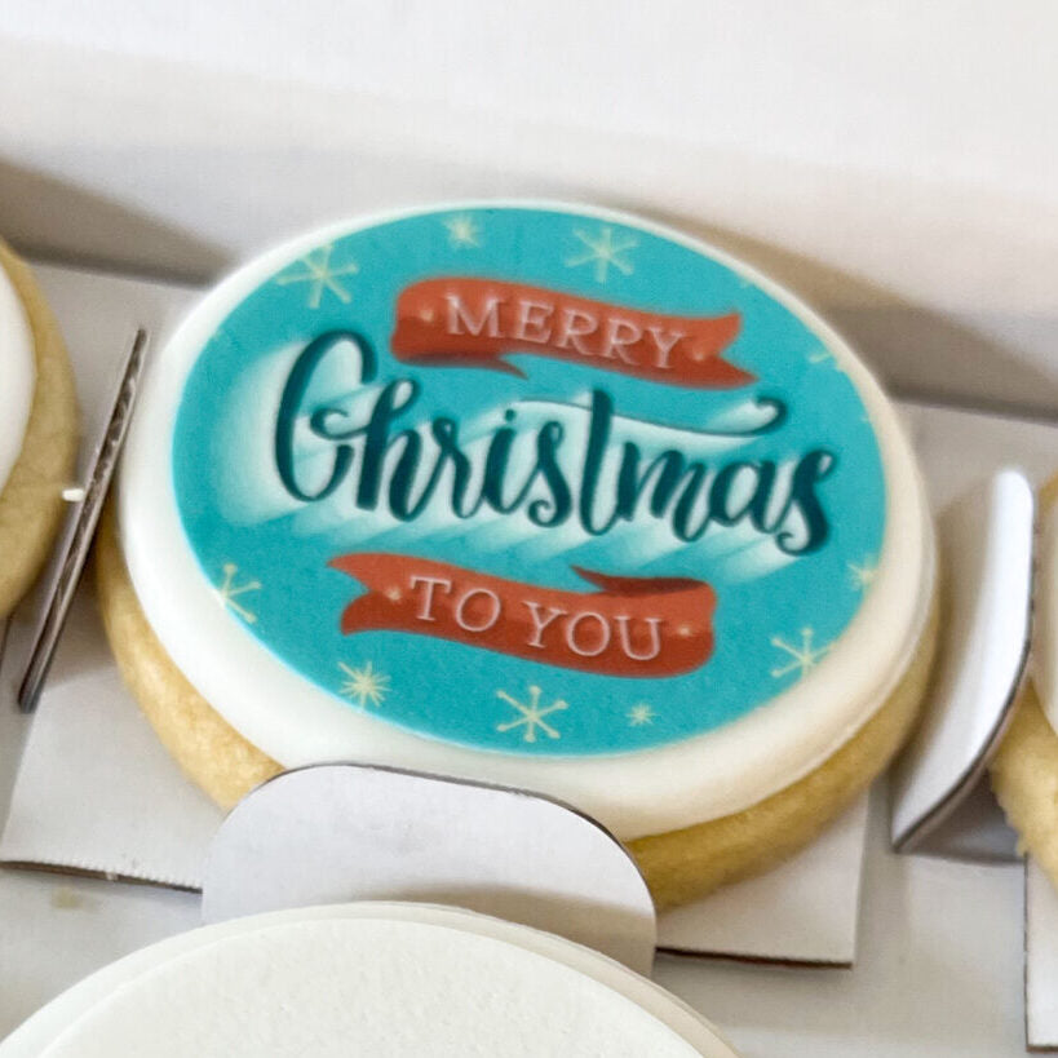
(1) How far apart, point to point, are the white iced cookie at 526,534 and the cardboard divider at 428,857 (cm)?
Solution: 3.0 centimetres.
(2) Judging by the image, how wide do you think the white iced cookie at 526,534 is (cm)?
Solution: 6.9 centimetres.
(3) Okay, and how long is the cardboard divider at 428,857 (cm)?
Solution: 3.4 centimetres.
(4) Depth reading at the white iced cookie at 526,534 (cm)?
Solution: 19.5 centimetres.
